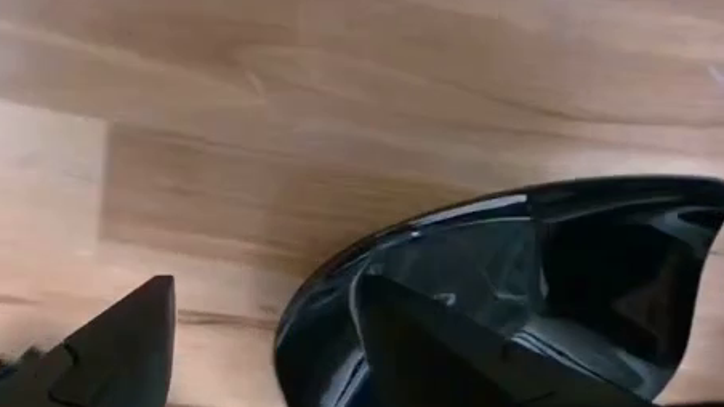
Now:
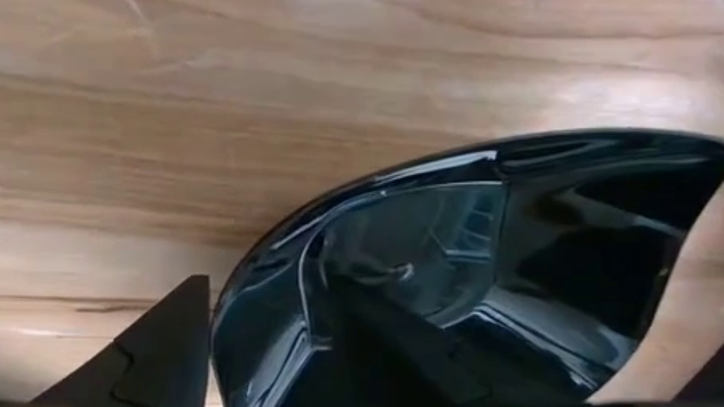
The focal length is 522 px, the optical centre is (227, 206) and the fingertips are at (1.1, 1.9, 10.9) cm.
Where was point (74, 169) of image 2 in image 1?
[191, 205]
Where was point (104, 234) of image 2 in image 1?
[205, 259]
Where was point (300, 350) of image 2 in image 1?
[362, 370]
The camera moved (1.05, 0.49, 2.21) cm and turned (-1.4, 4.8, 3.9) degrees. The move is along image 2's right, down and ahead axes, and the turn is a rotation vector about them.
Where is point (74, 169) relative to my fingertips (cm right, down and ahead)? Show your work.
Match in image 1: (191, 205)
Lens distortion: small
With the camera's turn undone = (191, 205) rotated by (1.4, -4.8, -3.9) degrees = (146, 196)
Shift in x = 146 - 74 = 72 px
Pixels from centre = 146 - 227 = -81 px
Depth = (focal length * move right - pixels from centre * move ahead) / shift = (522 * 1.05 - (-81) * 2.21) / 72 = (548.1 - (-179.01)) / 72 = 727.11 / 72 = 10.1 cm
Right of the camera = (x - centre x) * depth / focal length = (74 - 227) * 10.1 / 522 = -3.0 cm
Down from the camera = (y - centre y) * depth / focal length = (169 - 206) * 10.1 / 522 = -0.7 cm
From the fingertips = (right, down, depth) - fingertips = (-3.0, -0.7, 10.1) - (1.1, 1.9, 10.9) = (-4.1, -2.6, -0.8) cm
Is that point where the fingertips would close? no
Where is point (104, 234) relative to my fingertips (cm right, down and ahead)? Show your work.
Match in image 1: (205, 259)
Lens distortion: small
With the camera's turn undone = (205, 259) rotated by (1.4, -4.8, -3.9) degrees = (164, 249)
Shift in x = 164 - 104 = 60 px
Pixels from centre = 164 - 227 = -63 px
Depth = (focal length * move right - pixels from centre * move ahead) / shift = (522 * 1.05 - (-63) * 2.21) / 60 = (548.1 - (-139.23)) / 60 = 687.33 / 60 = 11.5 cm
Right of the camera = (x - centre x) * depth / focal length = (104 - 227) * 11.5 / 522 = -2.7 cm
Down from the camera = (y - centre y) * depth / focal length = (234 - 206) * 11.5 / 522 = 0.6 cm
From the fingertips = (right, down, depth) - fingertips = (-2.7, 0.6, 11.5) - (1.1, 1.9, 10.9) = (-3.8, -1.3, 0.6) cm
Is that point where the fingertips would close? maybe
